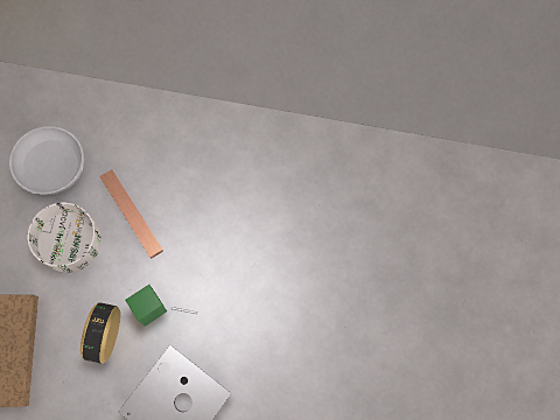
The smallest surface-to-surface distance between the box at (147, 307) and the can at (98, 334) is 1.6 cm.
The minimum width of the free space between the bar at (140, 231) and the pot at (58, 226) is 4.5 cm.
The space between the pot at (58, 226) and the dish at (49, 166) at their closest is 2.8 cm.
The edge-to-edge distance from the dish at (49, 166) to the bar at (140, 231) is 2.9 cm.
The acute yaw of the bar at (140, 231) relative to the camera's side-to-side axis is 56 degrees.
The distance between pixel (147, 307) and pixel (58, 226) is 22.2 cm.
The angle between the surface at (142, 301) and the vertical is 90 degrees.
